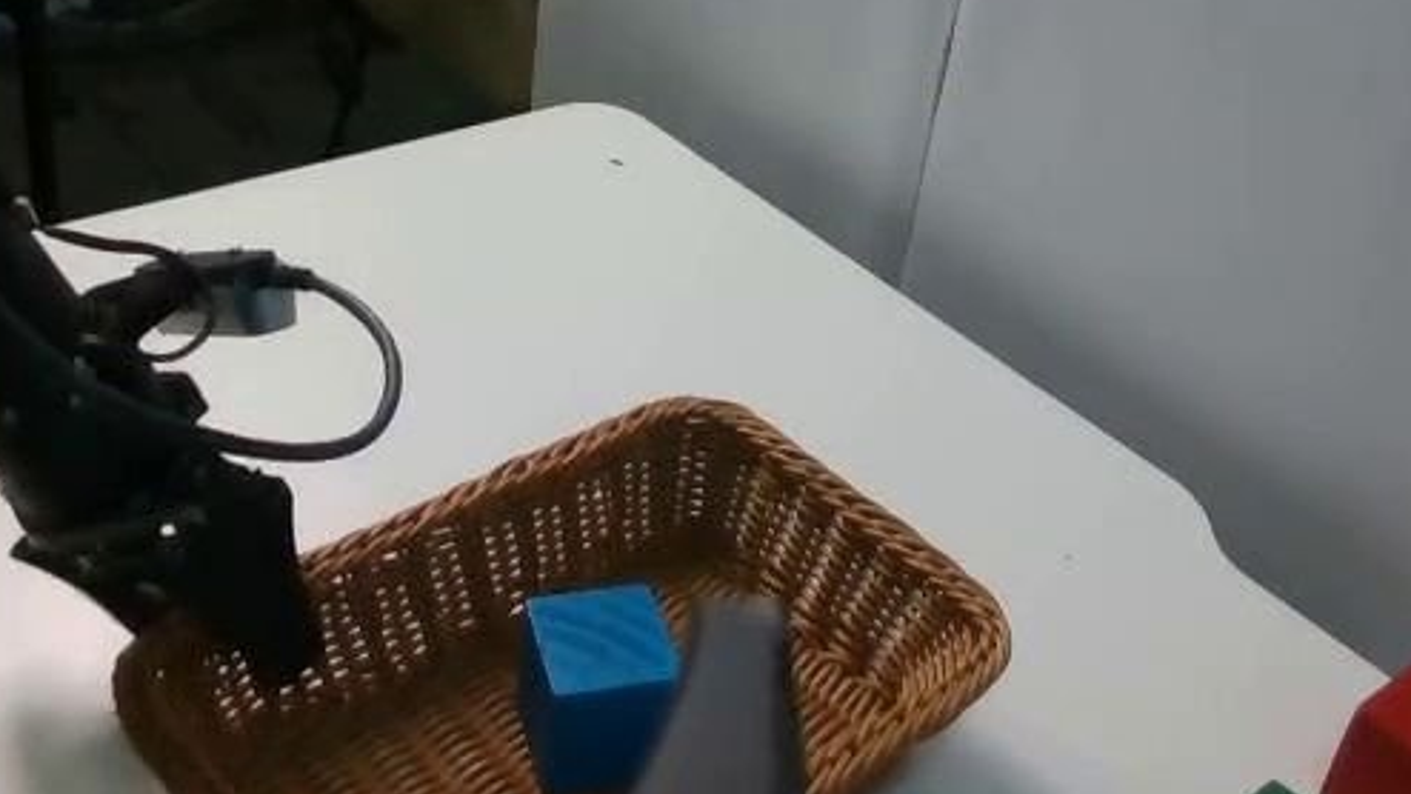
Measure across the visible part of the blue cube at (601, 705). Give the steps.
Real span ≈ 7.2 cm
Endpoints: (584, 592), (615, 790)
Span in pixels = √((615 - 584)² + (790 - 592)²) = 200 px
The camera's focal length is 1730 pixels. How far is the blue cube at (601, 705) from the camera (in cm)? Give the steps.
Depth = focal length × real span / span in pixels = 1730 × 7.2 / 200 = 62.3 cm
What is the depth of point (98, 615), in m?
0.71
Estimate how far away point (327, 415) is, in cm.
83.7
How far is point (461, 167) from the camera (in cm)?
106.5
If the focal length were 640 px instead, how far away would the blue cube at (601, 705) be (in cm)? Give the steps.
Depth = focal length × real span / span in pixels = 640 × 7.2 / 200 = 23.0 cm
